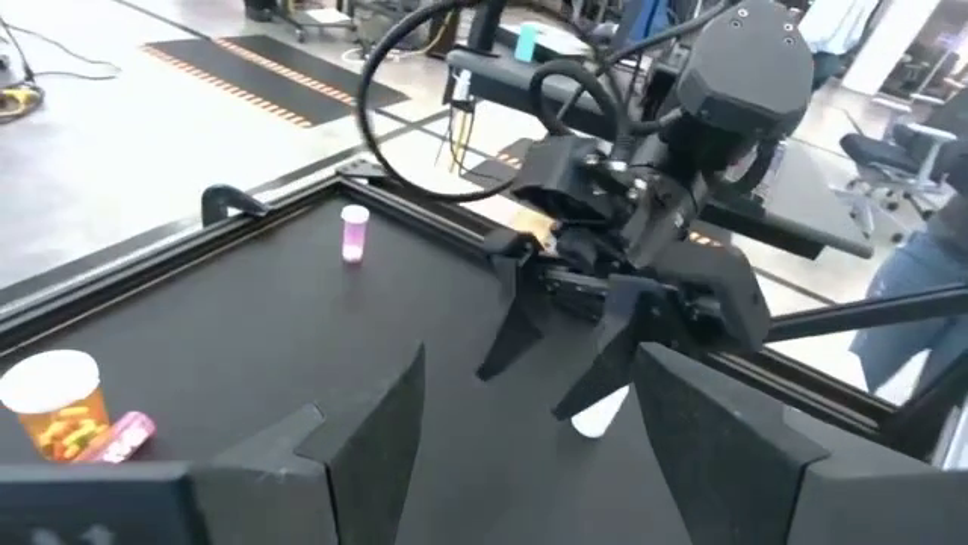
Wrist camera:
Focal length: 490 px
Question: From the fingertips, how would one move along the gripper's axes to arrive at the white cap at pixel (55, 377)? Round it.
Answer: 0.28 metres left / 0.11 metres down / 0.17 metres forward.

